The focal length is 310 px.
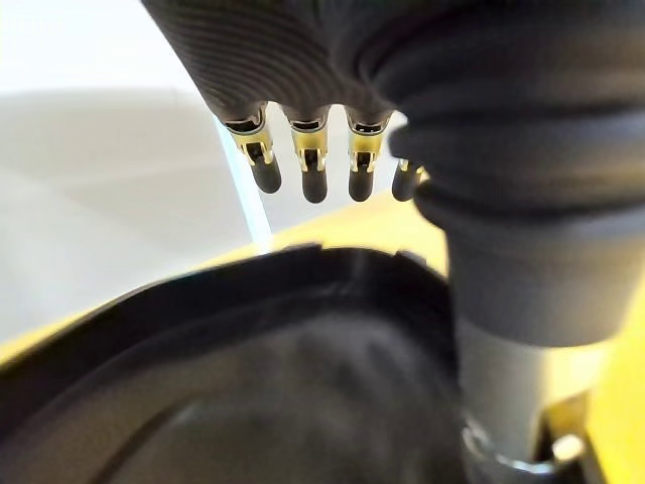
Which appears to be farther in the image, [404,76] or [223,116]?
[223,116]

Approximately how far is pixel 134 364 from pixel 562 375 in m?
0.216

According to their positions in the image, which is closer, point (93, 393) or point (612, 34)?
point (612, 34)

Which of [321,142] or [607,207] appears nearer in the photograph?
[607,207]

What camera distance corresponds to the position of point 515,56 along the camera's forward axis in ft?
0.150

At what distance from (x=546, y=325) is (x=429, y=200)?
38 mm

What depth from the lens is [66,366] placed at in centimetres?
15.7

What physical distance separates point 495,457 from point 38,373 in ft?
0.655

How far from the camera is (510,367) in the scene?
0.080 m

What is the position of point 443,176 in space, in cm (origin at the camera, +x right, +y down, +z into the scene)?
(2.4, -1.8, 6.7)

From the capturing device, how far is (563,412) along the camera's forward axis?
0.085 metres

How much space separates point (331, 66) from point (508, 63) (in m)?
0.039

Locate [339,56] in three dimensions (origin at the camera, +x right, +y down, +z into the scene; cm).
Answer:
(0.2, -4.1, 6.4)

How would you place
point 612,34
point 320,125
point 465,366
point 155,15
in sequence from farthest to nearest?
point 320,125 → point 465,366 → point 155,15 → point 612,34

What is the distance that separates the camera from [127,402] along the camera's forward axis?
18.3 cm

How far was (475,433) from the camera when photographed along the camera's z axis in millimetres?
111

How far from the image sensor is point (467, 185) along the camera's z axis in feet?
0.208

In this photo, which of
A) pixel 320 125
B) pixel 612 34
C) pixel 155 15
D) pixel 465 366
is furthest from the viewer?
pixel 320 125

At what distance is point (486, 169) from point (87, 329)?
0.192m

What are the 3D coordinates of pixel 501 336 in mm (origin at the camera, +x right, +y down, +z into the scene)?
(42, 19, 77)

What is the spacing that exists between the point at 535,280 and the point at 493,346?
0.023 meters

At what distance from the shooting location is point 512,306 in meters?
0.071

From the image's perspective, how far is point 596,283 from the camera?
0.202 ft
